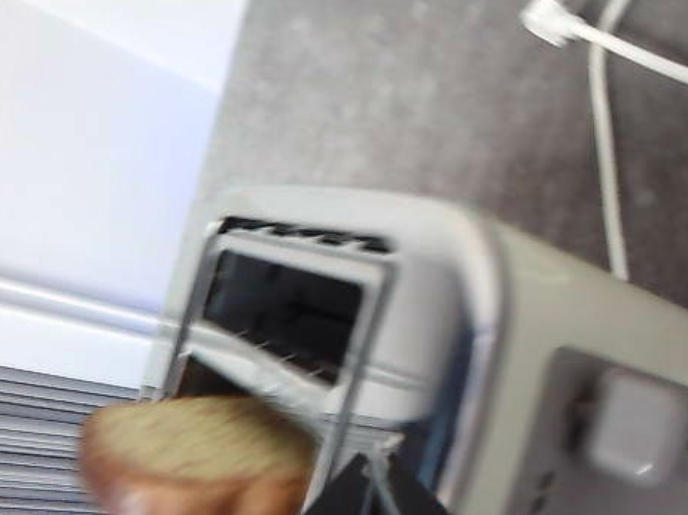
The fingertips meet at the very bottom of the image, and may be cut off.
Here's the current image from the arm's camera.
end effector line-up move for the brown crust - 4 centimetres left and 6 centimetres down
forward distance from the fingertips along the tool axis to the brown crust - 9 centimetres
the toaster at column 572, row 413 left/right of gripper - right
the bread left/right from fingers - 7 centimetres left
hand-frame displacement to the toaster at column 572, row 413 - 5 centimetres right, 2 centimetres down and 7 centimetres forward
